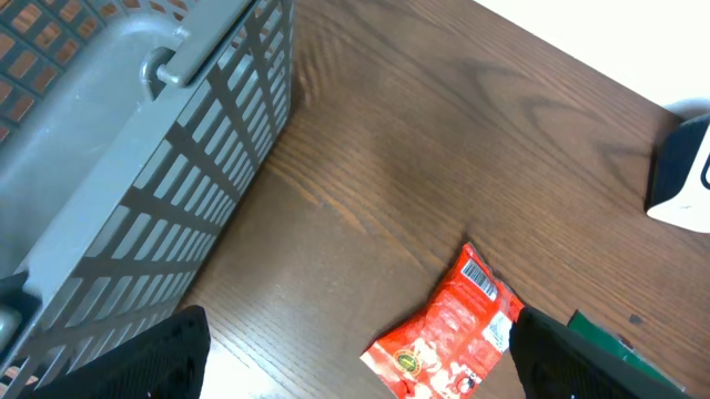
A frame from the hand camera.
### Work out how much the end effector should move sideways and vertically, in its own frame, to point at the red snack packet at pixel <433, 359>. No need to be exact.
0.08m right and 0.23m down.

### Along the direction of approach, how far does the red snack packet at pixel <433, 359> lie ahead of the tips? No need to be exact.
Approximately 0.18m.

